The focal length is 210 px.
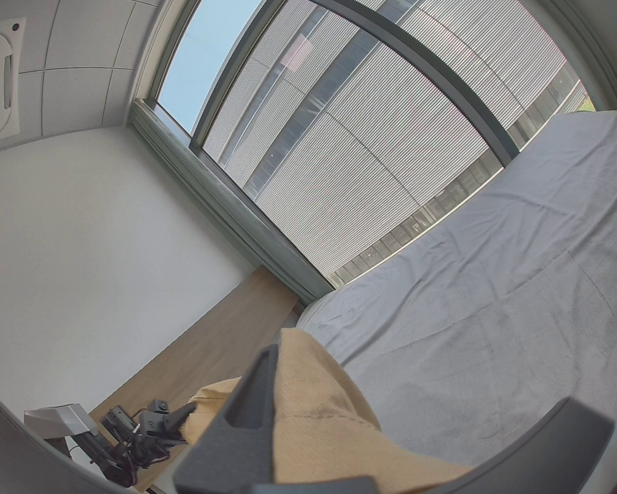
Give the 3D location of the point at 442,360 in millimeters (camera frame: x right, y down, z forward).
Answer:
(328, 270, 429)

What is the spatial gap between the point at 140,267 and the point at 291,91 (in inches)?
56.77

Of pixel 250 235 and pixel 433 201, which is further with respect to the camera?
pixel 250 235

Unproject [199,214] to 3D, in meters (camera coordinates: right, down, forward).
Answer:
(-0.880, -0.261, 1.537)

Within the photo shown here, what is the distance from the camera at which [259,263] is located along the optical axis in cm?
158.2

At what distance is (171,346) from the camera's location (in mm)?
856

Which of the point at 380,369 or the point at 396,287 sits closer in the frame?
the point at 380,369

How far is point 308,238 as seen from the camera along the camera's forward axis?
1505 mm

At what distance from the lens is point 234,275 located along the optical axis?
1439mm

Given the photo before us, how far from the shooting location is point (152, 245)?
1122 mm

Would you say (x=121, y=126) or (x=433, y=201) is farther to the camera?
(x=121, y=126)

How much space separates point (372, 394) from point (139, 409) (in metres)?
0.932

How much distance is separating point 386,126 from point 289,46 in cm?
80.9

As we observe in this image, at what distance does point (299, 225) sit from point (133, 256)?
3.700 feet

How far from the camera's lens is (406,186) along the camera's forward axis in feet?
3.699

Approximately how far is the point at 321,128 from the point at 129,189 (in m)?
1.465

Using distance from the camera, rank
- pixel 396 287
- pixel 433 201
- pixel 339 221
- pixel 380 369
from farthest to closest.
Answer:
pixel 339 221
pixel 433 201
pixel 396 287
pixel 380 369

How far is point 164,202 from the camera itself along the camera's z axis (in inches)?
53.73

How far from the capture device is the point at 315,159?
1260 mm

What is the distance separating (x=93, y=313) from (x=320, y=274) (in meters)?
1.442

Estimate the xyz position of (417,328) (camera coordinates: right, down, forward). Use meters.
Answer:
(0.335, 0.246, 0.585)

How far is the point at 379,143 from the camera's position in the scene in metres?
1.087

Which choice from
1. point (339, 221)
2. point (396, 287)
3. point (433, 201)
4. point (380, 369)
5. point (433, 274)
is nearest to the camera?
point (380, 369)
